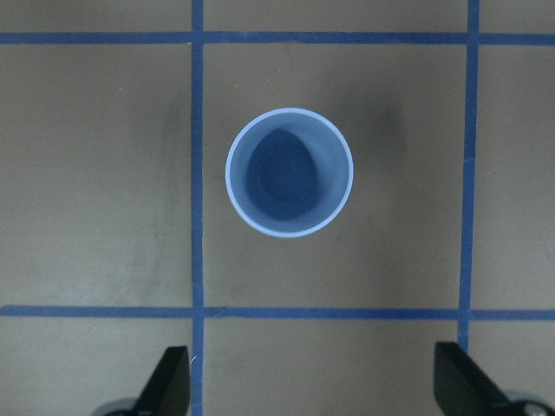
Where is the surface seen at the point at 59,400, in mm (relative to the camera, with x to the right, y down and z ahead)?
(-199, 175, 363)

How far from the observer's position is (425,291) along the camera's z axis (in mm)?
355

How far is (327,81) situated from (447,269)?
195mm

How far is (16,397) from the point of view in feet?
1.189

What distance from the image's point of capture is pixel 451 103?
0.344 m

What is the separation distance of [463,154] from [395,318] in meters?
0.155

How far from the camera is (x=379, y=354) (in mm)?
359

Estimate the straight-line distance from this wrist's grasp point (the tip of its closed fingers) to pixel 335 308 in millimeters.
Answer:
203

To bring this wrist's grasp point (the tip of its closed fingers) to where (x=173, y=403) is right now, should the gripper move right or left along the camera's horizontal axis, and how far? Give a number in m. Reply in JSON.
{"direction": "left", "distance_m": 0.044}

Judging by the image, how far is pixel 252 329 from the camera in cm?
35.8

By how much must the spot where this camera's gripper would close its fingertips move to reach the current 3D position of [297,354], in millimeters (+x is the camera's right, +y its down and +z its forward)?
(4, 73, 199)

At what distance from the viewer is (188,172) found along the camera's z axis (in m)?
0.349

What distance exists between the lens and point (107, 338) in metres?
0.359

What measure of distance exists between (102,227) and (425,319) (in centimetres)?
29.5

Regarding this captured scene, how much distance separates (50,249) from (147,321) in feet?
0.350

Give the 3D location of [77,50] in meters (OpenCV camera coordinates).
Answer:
(-0.172, -0.134, 0.342)

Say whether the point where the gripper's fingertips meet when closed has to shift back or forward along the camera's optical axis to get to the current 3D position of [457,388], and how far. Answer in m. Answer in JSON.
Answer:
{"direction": "back", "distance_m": 0.034}

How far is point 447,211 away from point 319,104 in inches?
5.69

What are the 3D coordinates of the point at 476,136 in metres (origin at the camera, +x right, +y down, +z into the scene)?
(0.169, -0.062, 0.346)

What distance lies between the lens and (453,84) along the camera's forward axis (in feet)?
1.126

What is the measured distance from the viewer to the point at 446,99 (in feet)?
1.129

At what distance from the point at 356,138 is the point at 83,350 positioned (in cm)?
30.6
